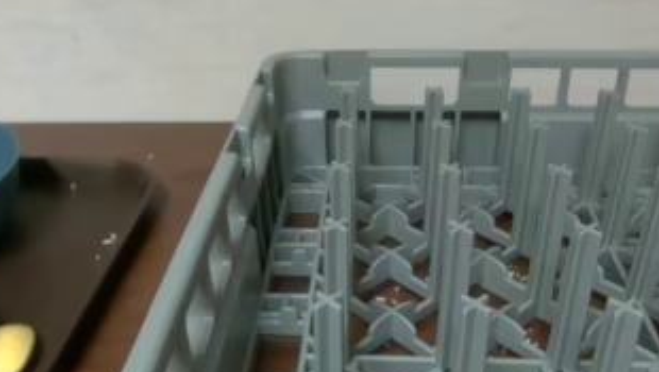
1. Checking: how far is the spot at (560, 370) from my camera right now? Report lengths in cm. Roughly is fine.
32 cm.
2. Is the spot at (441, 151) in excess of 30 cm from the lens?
yep
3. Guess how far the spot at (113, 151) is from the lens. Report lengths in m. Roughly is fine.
Roughly 0.57 m from the viewpoint.
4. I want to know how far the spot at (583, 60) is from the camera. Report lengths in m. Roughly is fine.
It's 0.46 m away.
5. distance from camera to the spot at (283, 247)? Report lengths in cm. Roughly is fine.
It's roughly 41 cm from the lens.
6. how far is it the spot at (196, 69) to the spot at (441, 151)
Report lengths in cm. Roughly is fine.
Somewhere around 24 cm.
